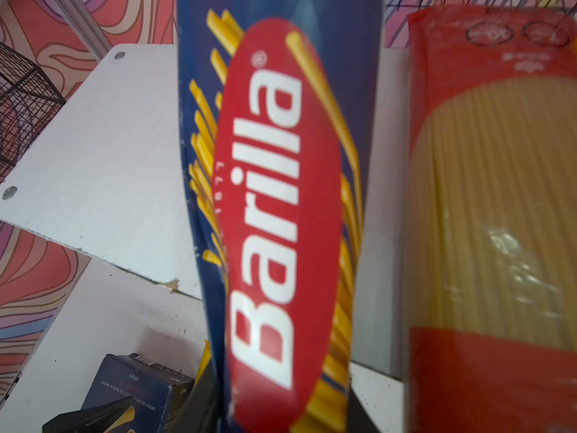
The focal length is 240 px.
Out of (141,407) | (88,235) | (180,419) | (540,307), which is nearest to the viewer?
(180,419)

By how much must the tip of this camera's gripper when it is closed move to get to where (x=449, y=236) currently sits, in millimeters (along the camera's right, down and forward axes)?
(71, -43, 6)

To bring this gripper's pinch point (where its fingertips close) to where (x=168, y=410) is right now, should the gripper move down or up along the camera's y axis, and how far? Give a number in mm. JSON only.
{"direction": "down", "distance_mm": 219}

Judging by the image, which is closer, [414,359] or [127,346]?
[414,359]

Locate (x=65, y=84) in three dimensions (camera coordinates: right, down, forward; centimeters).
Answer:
(-47.1, -26.2, 47.0)

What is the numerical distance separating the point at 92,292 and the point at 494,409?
26.29 inches

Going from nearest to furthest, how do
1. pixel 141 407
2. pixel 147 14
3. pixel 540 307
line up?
pixel 540 307 < pixel 141 407 < pixel 147 14

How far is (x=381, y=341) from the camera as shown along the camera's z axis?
10.9cm

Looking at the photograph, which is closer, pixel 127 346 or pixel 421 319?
pixel 421 319

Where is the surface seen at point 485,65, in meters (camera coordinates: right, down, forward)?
(0.096, -0.070, 0.129)

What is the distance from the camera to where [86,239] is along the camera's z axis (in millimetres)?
149

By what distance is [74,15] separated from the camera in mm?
442

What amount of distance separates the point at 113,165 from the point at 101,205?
3.3cm

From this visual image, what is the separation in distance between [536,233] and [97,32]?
729 mm

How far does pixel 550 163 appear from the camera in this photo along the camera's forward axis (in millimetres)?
105

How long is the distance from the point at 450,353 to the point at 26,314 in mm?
775

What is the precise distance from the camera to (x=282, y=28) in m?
0.06

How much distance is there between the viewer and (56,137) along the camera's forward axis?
19.8 centimetres

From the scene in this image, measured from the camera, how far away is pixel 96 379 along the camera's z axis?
1.198 ft

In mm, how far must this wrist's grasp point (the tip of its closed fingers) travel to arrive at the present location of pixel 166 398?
364

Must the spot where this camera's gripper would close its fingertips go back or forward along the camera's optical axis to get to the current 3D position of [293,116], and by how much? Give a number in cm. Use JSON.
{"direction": "back", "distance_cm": 4.0}

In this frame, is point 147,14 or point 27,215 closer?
point 27,215

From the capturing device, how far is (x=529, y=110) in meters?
0.12

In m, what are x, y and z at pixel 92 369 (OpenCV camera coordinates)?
(-0.385, 0.280, 0.441)

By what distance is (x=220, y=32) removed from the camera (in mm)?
58

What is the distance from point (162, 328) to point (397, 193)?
1.628 feet

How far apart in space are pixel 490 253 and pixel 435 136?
0.05m
